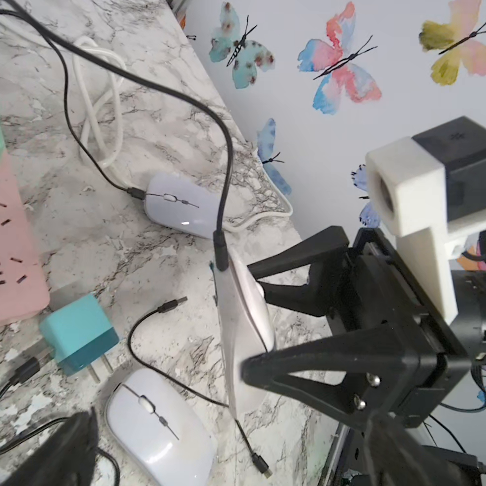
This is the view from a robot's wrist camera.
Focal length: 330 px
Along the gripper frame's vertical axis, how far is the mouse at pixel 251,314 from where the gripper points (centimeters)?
Down by 2.2 centimeters.
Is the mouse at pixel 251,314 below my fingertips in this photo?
No.
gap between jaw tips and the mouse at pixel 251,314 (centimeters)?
Roughly 7.6 centimeters.
